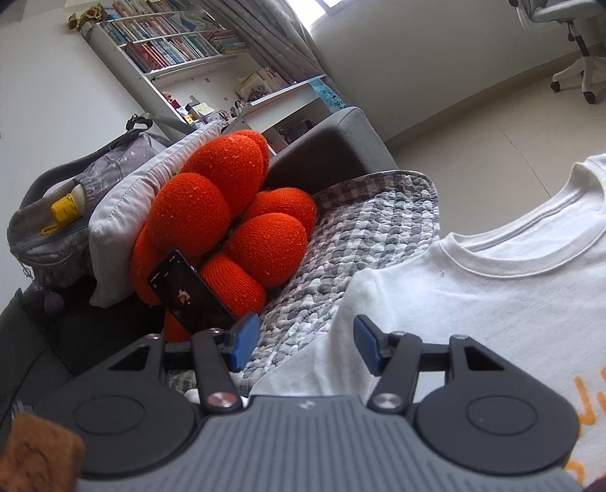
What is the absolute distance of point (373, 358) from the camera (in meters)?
0.092

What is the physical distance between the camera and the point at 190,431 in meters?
0.045

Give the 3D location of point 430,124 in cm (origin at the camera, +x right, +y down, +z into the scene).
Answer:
(85.1, -85.5, 163.6)

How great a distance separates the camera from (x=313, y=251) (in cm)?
44.8

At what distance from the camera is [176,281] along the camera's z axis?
33.9cm

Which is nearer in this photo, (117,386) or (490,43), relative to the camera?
(117,386)

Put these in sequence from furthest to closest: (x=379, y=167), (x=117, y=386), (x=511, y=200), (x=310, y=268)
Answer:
(x=511, y=200), (x=379, y=167), (x=310, y=268), (x=117, y=386)

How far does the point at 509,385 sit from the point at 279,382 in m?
0.197

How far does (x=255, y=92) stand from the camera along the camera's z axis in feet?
5.245

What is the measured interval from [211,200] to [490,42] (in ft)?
6.352

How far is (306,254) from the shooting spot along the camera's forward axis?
1.490ft

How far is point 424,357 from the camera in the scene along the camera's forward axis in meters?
0.080

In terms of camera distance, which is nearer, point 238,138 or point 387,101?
point 238,138

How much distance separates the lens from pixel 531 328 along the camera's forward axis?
0.109 m

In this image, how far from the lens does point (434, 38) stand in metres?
1.251

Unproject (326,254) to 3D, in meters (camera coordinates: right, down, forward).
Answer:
(0.031, 0.005, 0.402)

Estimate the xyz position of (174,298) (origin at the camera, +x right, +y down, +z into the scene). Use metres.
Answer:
(-0.174, 0.063, 0.345)

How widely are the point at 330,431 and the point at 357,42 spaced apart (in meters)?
2.024

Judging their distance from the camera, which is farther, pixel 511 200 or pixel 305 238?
pixel 511 200

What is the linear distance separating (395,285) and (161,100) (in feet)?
4.286

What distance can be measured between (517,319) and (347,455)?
13.5 centimetres

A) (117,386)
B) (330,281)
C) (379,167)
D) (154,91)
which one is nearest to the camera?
(117,386)

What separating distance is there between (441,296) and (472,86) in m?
1.894
